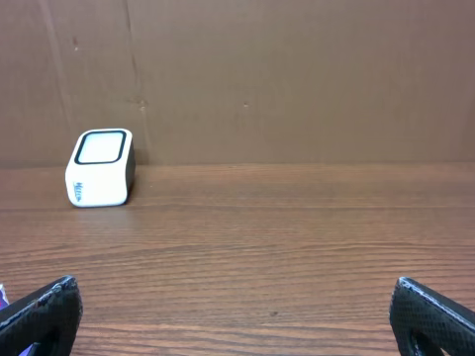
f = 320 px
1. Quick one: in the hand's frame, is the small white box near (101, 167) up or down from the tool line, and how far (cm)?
11.7 down
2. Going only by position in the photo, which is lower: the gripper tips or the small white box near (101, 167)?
the gripper tips
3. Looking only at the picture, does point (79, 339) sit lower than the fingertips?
yes
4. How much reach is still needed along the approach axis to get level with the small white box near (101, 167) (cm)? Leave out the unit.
37.3
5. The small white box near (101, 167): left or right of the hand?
left
